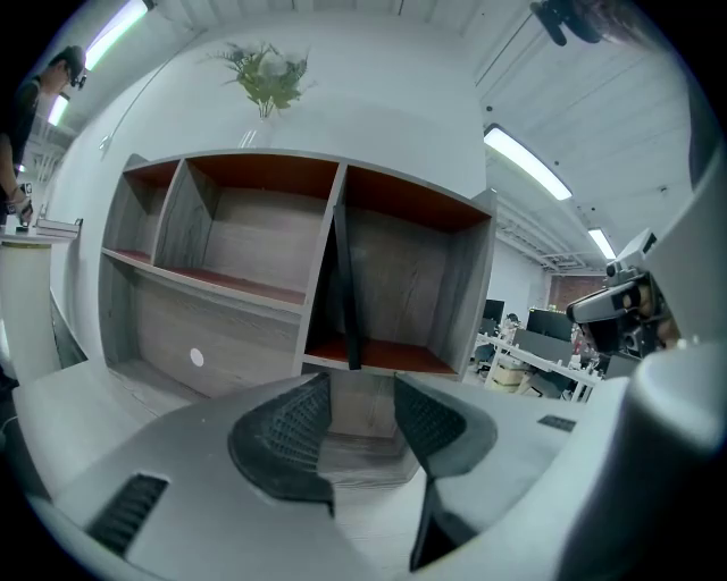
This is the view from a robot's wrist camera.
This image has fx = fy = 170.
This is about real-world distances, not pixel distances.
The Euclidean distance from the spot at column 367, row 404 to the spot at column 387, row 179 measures 46.0 cm.
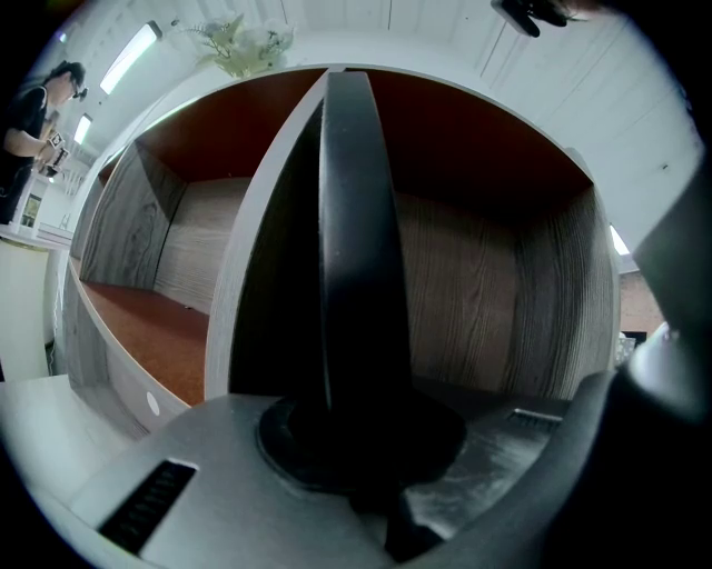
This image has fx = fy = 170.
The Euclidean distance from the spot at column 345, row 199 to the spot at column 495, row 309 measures 21.8 cm.
